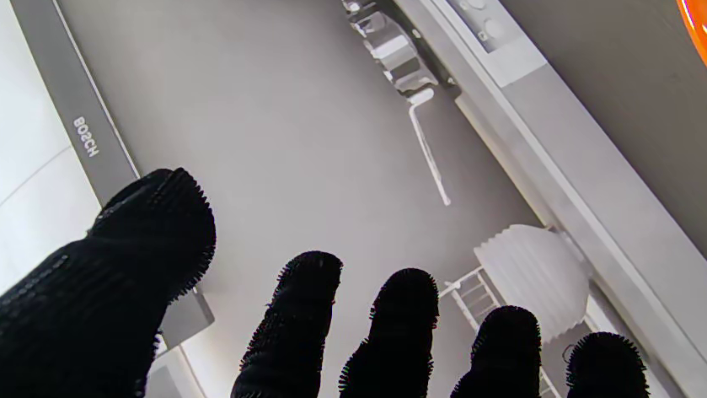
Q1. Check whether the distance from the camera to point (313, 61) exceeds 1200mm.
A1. No.

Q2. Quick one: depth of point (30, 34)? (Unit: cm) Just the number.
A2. 54

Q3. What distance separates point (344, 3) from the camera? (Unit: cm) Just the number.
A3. 53

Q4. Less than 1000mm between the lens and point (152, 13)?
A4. Yes.

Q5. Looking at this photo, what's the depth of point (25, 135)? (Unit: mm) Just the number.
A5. 516

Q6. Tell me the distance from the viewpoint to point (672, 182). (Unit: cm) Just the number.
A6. 41

